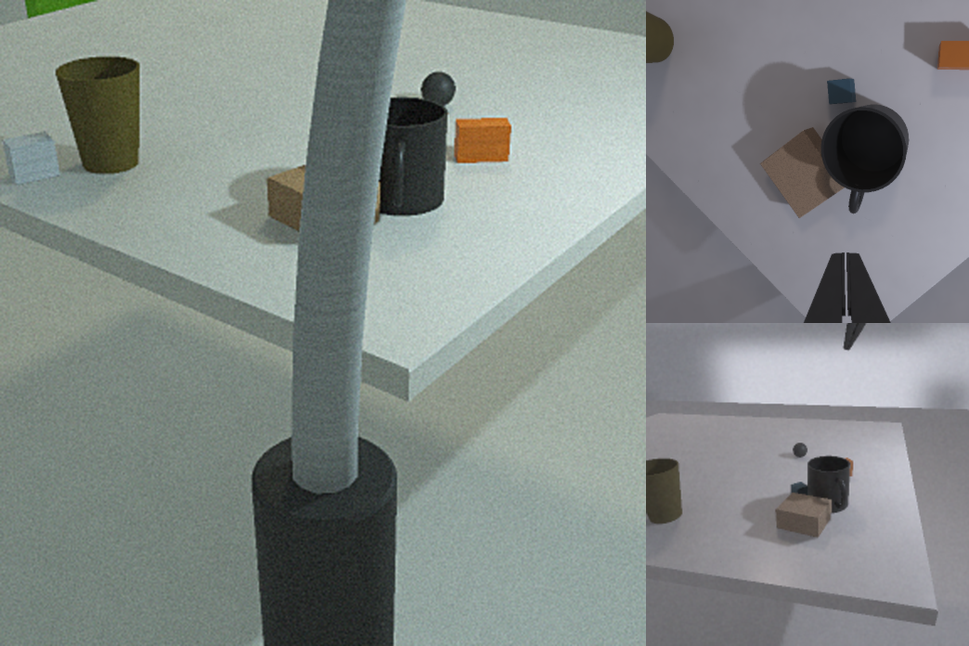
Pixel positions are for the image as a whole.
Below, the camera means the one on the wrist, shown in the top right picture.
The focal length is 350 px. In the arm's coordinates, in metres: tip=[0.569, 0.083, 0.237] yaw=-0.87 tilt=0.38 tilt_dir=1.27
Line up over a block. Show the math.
Block: pixel (841, 91)
Spot straight below the gripper: (894, 148)
Error right in the image ≈ -0.058 m
Error up in the image ≈ 0.070 m
Image right, in the arm's axes = (cos(yaw), sin(yaw)) = (cos(-0.87), sin(-0.87)) = (0.645, -0.764)
Image up, in the arm's axes = (-sin(yaw), cos(yaw)) = (0.764, 0.645)
Move = error right × image right + error up × image up = -0.058 × (0.645, -0.764) + 0.070 × (0.764, 0.645) = (0.016, 0.089) m
Target = tip + move = (0.569, 0.083) + (0.016, 0.089) = (0.585, 0.172) m
Distance to move = √(0.016² + 0.089²) = 0.090 m
Already lined up (within 0.02 m)? 0.090 ≥ 0.02, so no
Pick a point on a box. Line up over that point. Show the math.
Box: pixel (801, 173)
Spot straight below the gripper: (894, 148)
Error right in the image ≈ -0.107 m
Error up in the image ≈ -0.025 m
Image right, in the arm's axes = (cos(yaw), sin(yaw)) = (cos(-0.87), sin(-0.87)) = (0.645, -0.764)
Image up, in the arm's axes = (-sin(yaw), cos(yaw)) = (0.764, 0.645)
Move = error right × image right + error up × image up = -0.107 × (0.645, -0.764) + (-0.025) × (0.764, 0.645) = (-0.088, 0.066) m
Target = tip + move = (0.569, 0.083) + (-0.088, 0.066) = (0.481, 0.149) m
Distance to move = √((-0.088)² + 0.066²) = 0.110 m
Already lined up (within 0.02 m)? 0.110 ≥ 0.02, so no
